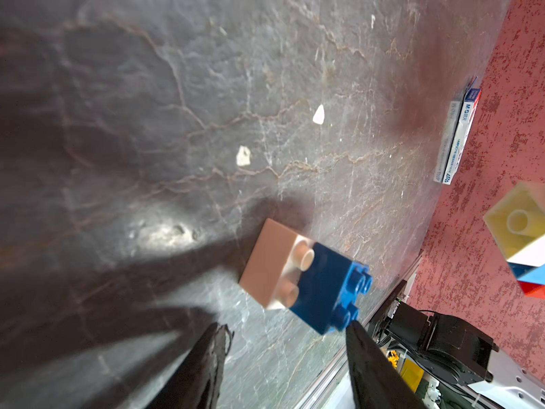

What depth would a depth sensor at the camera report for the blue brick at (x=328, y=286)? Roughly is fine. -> Around 4 inches
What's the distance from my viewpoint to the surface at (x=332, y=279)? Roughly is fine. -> Around 4 inches
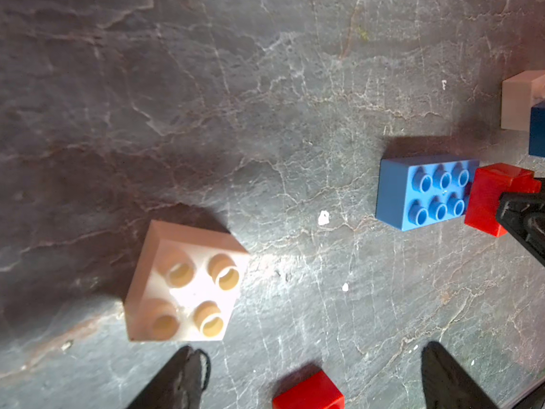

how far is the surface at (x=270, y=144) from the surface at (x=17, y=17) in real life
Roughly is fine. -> Around 3 inches
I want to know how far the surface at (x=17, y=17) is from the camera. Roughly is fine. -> Around 4 inches
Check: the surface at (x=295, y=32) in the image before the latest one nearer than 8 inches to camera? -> Yes
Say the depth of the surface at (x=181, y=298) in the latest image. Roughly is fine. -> Around 4 inches
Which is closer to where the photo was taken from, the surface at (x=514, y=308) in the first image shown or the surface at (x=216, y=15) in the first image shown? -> The surface at (x=216, y=15) in the first image shown
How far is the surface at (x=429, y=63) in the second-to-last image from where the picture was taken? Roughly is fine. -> Around 8 inches
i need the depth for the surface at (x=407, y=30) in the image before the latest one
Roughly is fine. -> Around 6 inches
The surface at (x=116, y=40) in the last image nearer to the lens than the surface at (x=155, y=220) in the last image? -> Yes
